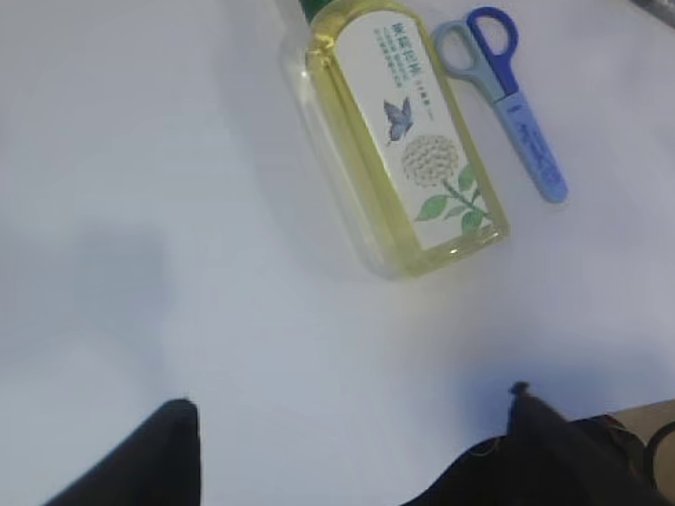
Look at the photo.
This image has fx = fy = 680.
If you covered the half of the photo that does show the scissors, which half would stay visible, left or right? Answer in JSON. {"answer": "left"}
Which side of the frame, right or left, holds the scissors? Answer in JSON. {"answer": "right"}
